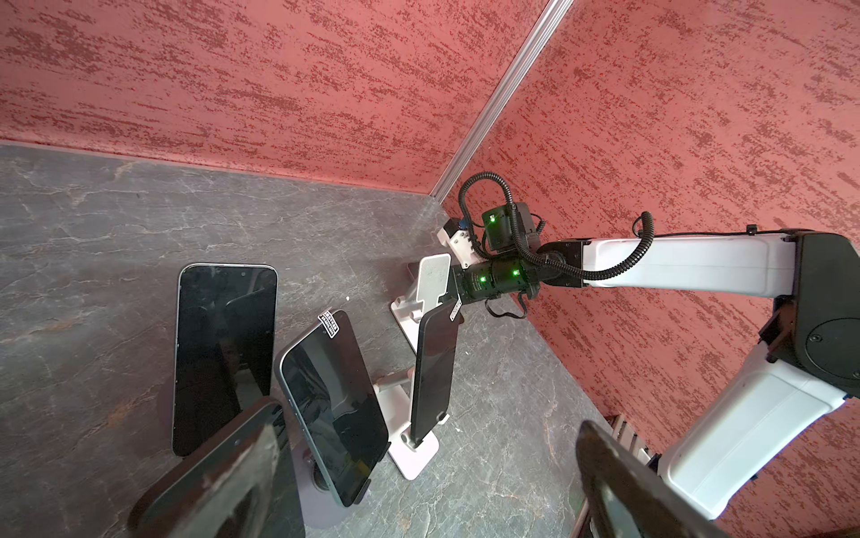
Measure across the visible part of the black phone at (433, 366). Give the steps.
Actual size ≈ 15.6 cm
Edge pixels: (419, 443), (445, 302)
Size in the image = √((445 − 419)² + (443 − 302)²) = 143 px
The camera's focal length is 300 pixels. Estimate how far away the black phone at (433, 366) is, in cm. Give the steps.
Depth = focal length × actual size ÷ size in the image = 300 × 15.6 ÷ 143 = 32.7 cm
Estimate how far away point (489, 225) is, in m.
0.47
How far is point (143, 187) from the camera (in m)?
0.41
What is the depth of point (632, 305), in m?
0.67
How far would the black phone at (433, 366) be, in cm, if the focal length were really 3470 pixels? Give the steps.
Depth = focal length × actual size ÷ size in the image = 3470 × 15.6 ÷ 143 = 378.5 cm
